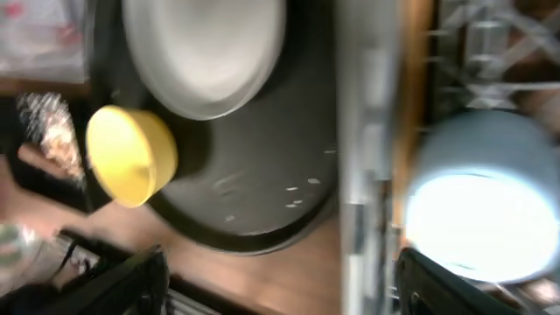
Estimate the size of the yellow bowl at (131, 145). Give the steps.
Real span ≈ 11.5 cm
Edge pixels: (97, 112), (160, 188)
Span in pixels = √((160 - 97)² + (188 - 112)²) = 99 px
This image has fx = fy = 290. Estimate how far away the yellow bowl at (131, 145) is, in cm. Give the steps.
Distance = focal length × real span / span in pixels = 290 × 11.5 / 99 = 33.7 cm
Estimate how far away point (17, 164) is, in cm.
53.6
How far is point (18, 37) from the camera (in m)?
0.382
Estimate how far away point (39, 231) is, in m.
0.682
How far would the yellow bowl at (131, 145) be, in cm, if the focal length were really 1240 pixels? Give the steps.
Distance = focal length × real span / span in pixels = 1240 × 11.5 / 99 = 144.0 cm
